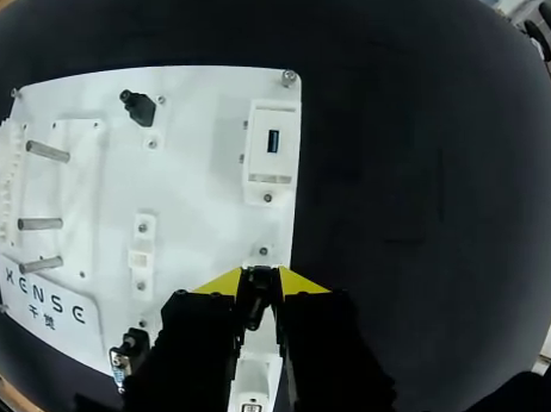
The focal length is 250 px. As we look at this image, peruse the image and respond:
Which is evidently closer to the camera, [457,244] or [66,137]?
[66,137]

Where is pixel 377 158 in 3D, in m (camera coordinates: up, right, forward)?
(0.031, 0.070, 0.161)

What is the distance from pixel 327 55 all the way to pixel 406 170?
0.10 meters

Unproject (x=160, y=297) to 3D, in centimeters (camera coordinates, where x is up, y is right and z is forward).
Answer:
(-6.1, -7.3, 14.4)

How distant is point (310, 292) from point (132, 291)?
12.3 centimetres

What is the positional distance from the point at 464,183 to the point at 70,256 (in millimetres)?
313

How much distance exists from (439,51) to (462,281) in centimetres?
20.6

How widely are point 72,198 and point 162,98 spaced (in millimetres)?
99

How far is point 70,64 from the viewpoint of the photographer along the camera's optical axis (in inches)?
5.79

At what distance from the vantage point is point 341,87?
0.16 m

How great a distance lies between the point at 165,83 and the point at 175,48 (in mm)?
36

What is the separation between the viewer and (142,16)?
0.15 metres

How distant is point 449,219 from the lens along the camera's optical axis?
0.544ft

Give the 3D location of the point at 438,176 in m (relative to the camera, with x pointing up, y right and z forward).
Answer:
(0.019, 0.125, 0.165)

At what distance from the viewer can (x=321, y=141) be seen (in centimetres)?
16.0

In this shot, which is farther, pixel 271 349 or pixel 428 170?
pixel 428 170

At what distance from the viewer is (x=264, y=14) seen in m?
0.16

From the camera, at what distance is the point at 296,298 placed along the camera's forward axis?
3.36 inches

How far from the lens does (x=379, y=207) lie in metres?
0.16

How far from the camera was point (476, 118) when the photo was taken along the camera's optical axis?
0.539 ft

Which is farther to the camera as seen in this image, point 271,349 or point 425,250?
point 425,250
